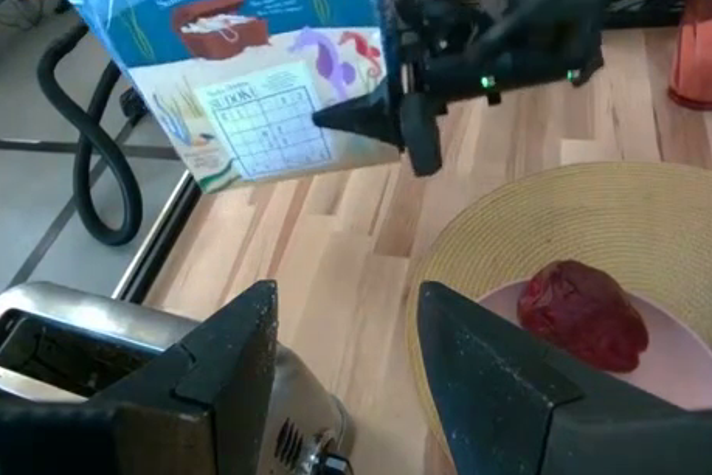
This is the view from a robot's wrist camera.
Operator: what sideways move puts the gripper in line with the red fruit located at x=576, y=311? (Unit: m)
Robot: Right 0.177 meters.
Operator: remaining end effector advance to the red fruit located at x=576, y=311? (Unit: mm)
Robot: 212 millimeters.
